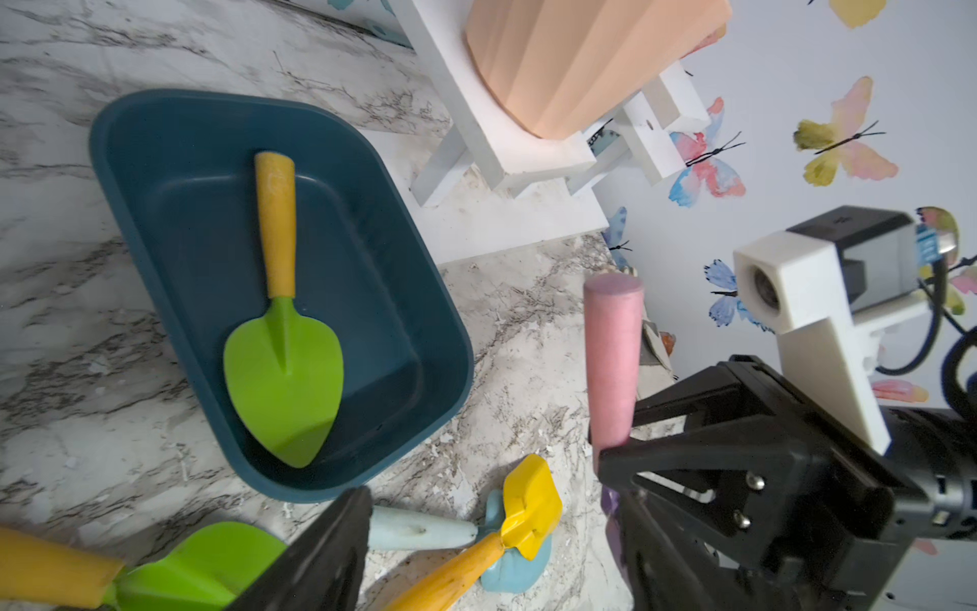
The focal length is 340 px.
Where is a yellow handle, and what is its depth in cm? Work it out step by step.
Location: (273, 166)
Edges: (273, 152), (280, 296)
Span in the image = √((280 - 273)² + (296 - 152)²) = 144 px
True span ≈ 9.9 cm
Depth = focal length × true span / span in the image = 340 × 9.9 / 144 = 23.4 cm
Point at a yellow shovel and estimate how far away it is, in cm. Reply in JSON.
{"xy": [530, 497], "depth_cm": 31.1}
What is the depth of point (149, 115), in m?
0.198
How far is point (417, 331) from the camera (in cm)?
30.1
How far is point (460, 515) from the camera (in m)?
0.293
